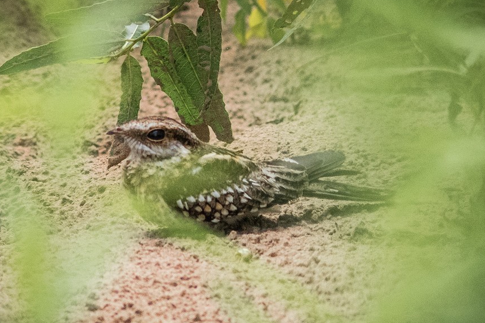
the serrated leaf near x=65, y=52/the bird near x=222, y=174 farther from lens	the bird
